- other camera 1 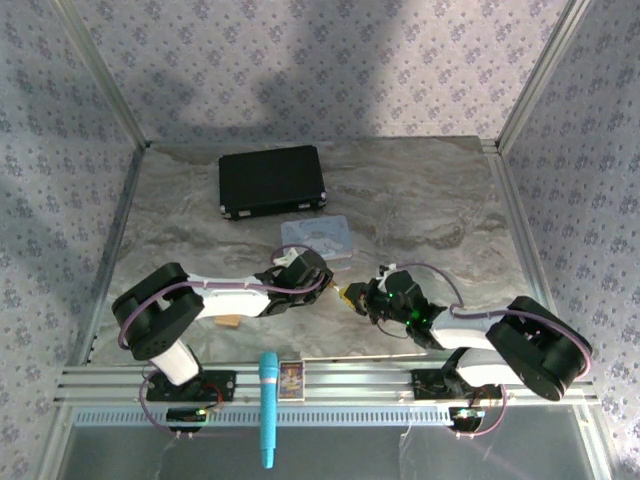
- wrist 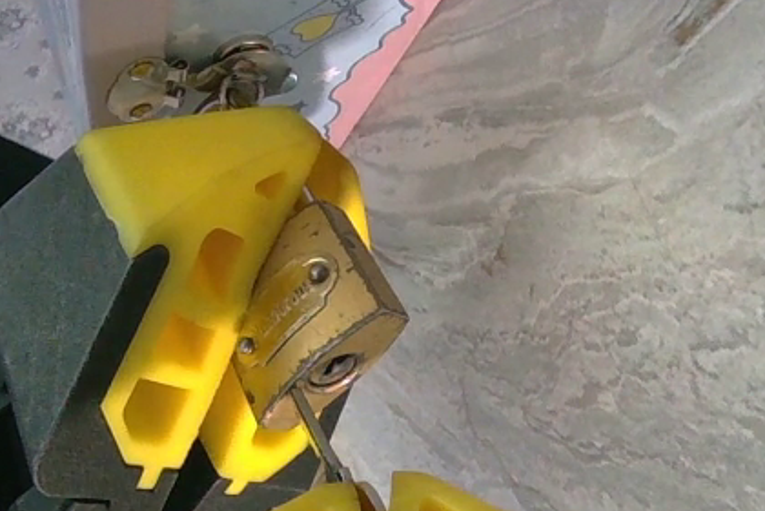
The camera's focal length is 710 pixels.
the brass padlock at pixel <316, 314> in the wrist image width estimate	1.2 inches
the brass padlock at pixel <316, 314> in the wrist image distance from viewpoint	4.4 inches
